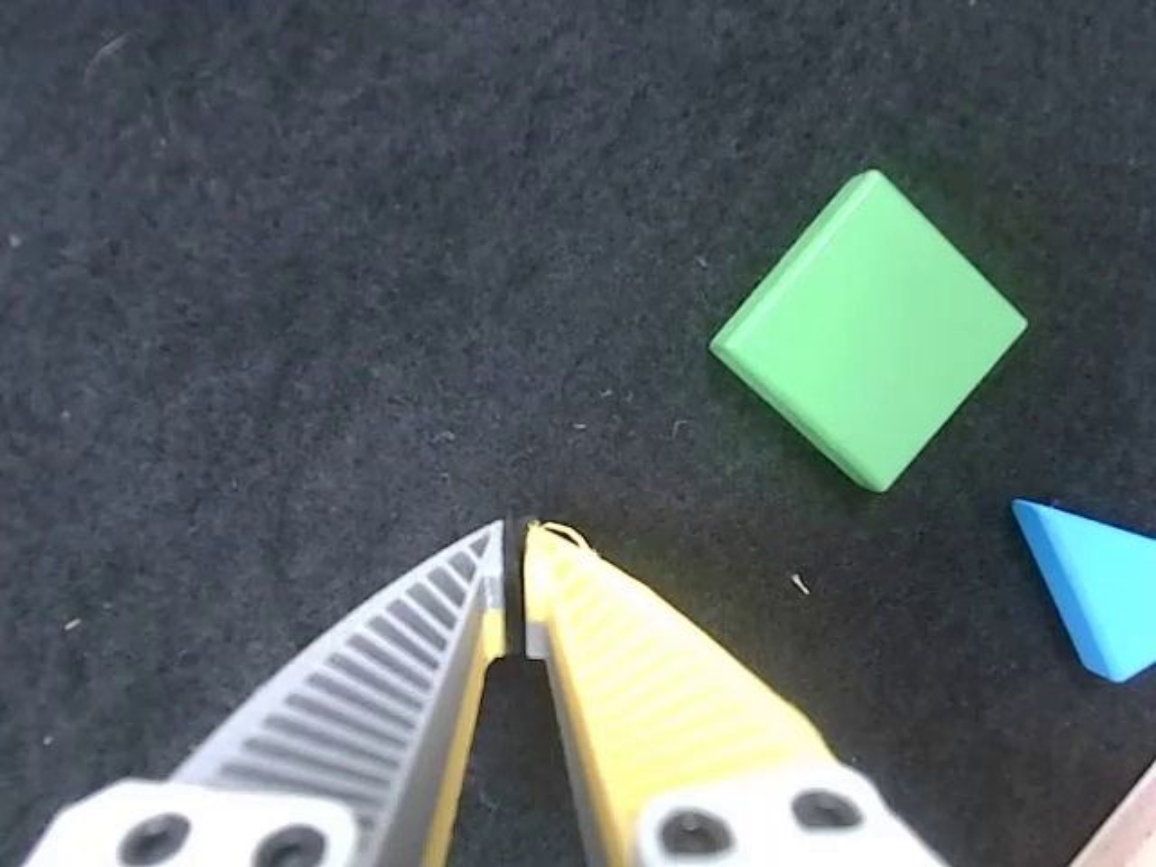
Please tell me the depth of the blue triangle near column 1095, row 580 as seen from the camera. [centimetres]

13.4 centimetres

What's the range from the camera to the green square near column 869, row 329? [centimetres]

12.4 centimetres

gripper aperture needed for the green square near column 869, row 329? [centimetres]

3.5 centimetres

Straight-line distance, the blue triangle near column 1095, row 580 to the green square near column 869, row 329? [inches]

2.3 inches

